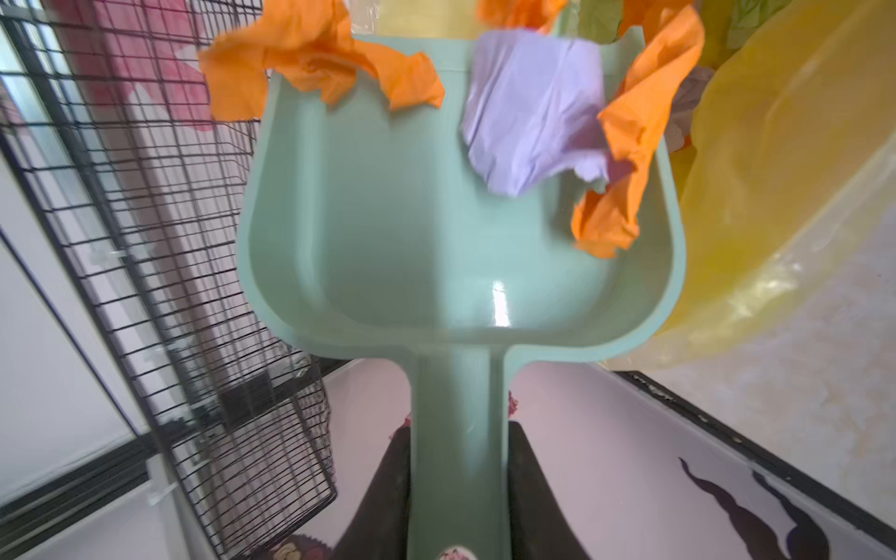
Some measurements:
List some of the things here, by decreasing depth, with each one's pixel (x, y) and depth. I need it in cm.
1. crumpled purple paper: [535, 101]; 11.6 cm
2. crumpled orange paper: [311, 43]; 11.5 cm
3. crumpled orange paper: [634, 123]; 9.9 cm

